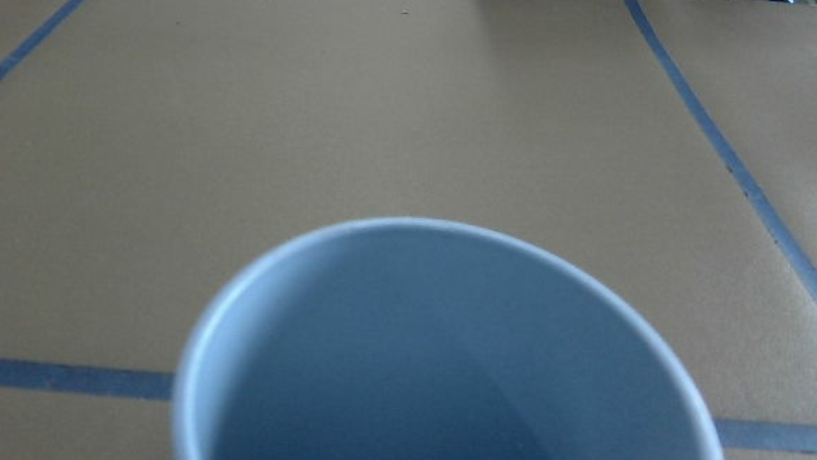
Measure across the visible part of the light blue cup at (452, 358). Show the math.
Physical span: about 8.2 cm
Opposite edges: (183, 358), (675, 358)
Span in pixels = 675 - 183 = 492 px
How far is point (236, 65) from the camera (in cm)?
39.0
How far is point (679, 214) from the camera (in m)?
0.306
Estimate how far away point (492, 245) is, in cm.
12.9
